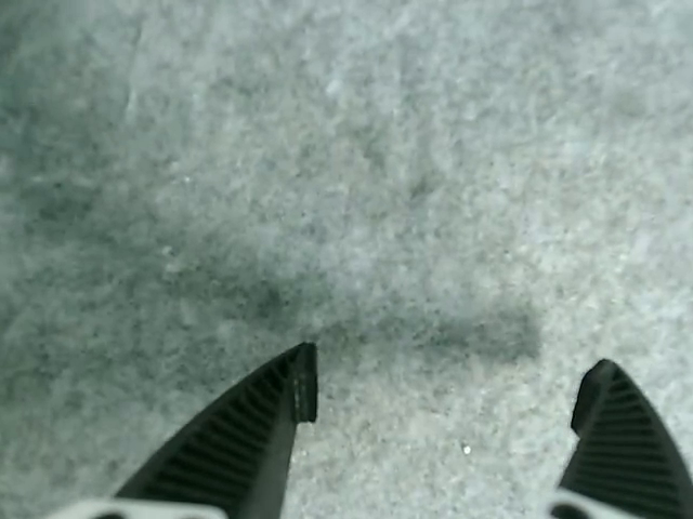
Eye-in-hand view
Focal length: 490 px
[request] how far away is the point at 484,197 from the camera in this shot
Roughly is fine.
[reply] I'd estimate 12 cm.
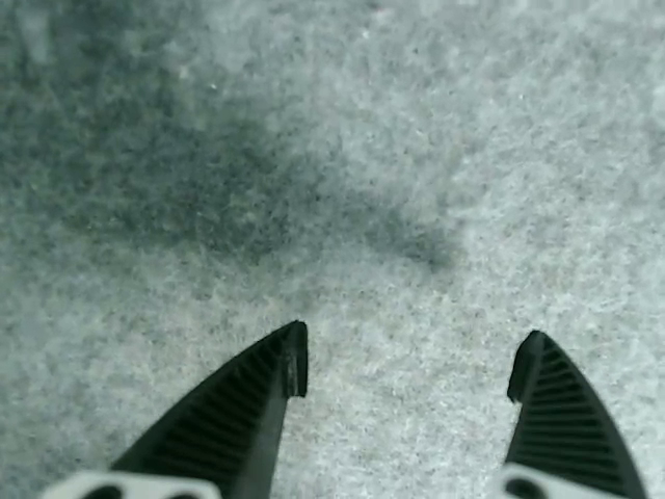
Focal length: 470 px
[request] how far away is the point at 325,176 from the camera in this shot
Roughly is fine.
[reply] I'd estimate 14 cm.
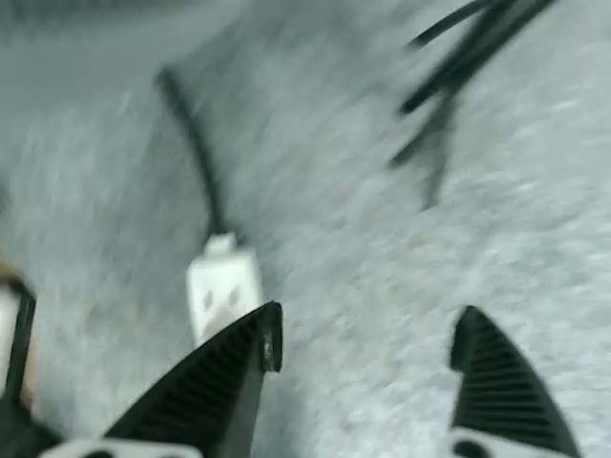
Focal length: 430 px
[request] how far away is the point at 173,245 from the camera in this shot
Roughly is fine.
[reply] I'd estimate 21 cm.
